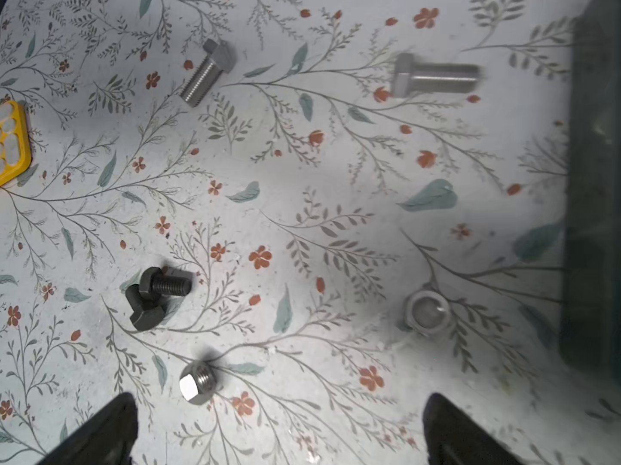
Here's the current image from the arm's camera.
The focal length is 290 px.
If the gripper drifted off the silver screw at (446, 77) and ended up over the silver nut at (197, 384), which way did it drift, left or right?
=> Left.
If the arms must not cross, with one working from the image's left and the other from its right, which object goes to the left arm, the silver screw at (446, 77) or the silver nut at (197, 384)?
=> The silver nut.
